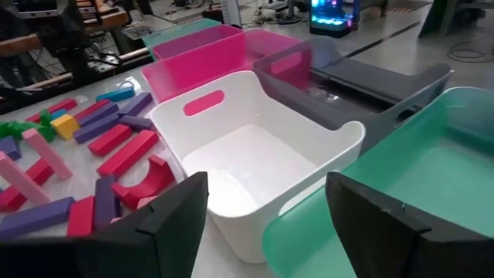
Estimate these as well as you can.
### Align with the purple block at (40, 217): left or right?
Left for the purple block at (40, 217).

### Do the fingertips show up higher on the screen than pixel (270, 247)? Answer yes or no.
Yes.

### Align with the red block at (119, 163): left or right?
Left for the red block at (119, 163).

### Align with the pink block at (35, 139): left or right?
Left for the pink block at (35, 139).

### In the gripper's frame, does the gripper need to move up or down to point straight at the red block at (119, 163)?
In the gripper frame, the vertical direction toward the red block at (119, 163) is down.

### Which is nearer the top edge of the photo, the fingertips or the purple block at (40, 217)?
The fingertips are nearer the top of the photo than the purple block at (40, 217).

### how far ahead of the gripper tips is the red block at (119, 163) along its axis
0.197 meters or so.

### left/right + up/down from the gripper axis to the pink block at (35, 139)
It's 0.275 meters left and 0.054 meters down in the gripper's frame.

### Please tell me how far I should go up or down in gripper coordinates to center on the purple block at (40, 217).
Move 0.122 meters down.

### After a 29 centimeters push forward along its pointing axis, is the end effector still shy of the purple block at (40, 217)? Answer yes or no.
No

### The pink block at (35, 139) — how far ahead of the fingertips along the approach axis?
0.196 meters in the pointing direction.

